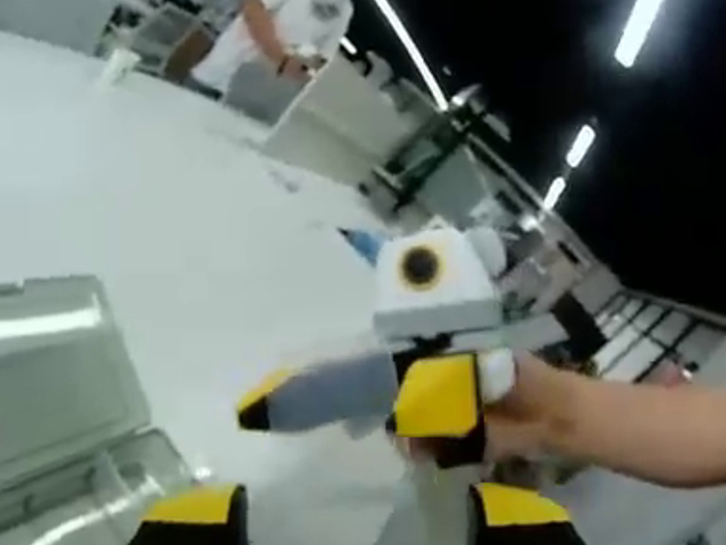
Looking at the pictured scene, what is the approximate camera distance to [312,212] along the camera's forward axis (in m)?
1.036

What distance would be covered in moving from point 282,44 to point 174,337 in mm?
1313

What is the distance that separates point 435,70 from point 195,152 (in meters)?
4.979

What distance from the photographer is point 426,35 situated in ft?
14.772

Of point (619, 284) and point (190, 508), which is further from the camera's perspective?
point (619, 284)

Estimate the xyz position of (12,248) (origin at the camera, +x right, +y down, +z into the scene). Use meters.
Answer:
(-0.332, -0.035, 0.275)

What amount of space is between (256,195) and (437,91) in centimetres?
499.9

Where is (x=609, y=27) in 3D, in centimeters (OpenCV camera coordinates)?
(199.4, -205.6, 235.5)

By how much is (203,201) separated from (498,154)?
546.3 centimetres

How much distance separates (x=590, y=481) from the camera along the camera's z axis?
1979mm

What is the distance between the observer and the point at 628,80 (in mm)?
2676

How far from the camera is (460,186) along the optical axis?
5510 millimetres

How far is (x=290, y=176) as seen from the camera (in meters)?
1.163

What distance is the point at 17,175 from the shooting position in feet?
1.107

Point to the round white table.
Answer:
(12, 142)

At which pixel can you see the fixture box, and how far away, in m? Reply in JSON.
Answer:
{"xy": [89, 511], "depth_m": 0.181}

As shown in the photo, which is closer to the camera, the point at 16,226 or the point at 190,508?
the point at 190,508

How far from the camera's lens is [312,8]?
1.316 m

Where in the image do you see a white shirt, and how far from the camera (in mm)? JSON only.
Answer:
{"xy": [295, 10], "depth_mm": 1284}

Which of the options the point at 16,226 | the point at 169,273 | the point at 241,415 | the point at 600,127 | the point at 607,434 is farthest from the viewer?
the point at 600,127
